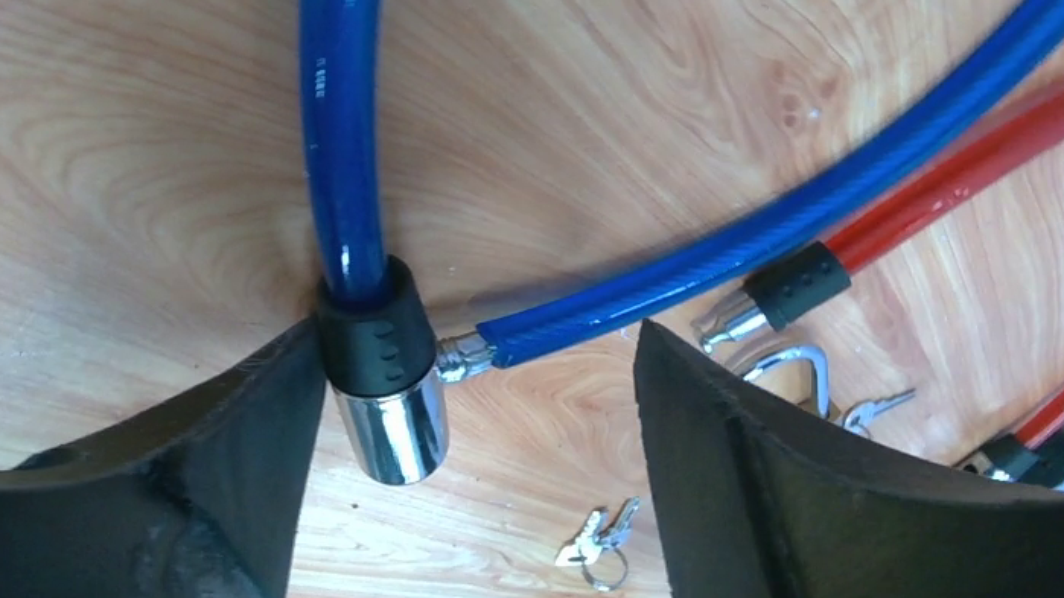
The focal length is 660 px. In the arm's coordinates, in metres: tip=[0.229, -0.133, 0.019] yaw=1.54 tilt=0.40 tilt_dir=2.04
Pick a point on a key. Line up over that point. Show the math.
Key: at (871, 408)
Where the gripper would land: (459, 293)
Offset right in the image ≈ 0.200 m
Offset up in the image ≈ -0.136 m
Image right, in the arm's axes = (cos(yaw), sin(yaw)) = (cos(1.54), sin(1.54)) = (0.031, 1.000)
Image up, in the arm's axes = (-sin(yaw), cos(yaw)) = (-1.000, 0.031)
Move = offset right × image right + offset up × image up = 0.200 × (0.031, 1.000) + (-0.136) × (-1.000, 0.031) = (0.142, 0.196) m
Target = tip + move = (0.229, -0.133) + (0.142, 0.196) = (0.371, 0.063) m
Distance to move = √(0.142² + 0.196²) = 0.242 m
Lined up to begin with (within 0.02 m)? 0.242 ≥ 0.02, so no
